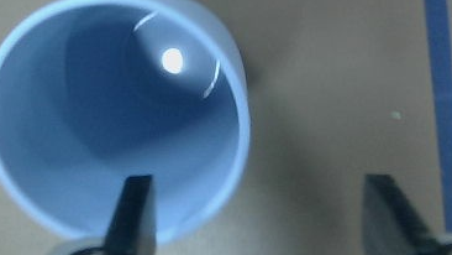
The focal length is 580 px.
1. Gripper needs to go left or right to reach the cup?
left
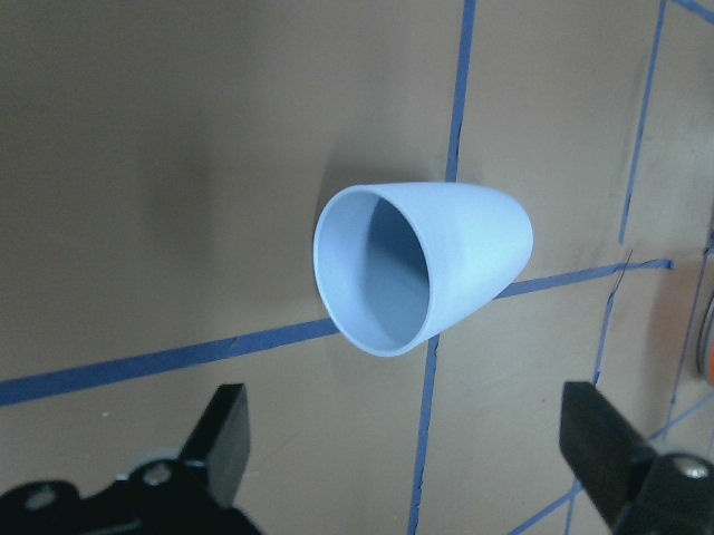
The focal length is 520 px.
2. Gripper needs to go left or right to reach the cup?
right
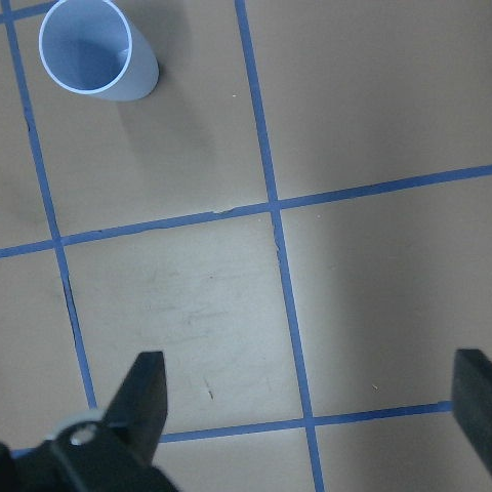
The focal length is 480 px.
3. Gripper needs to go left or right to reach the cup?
left
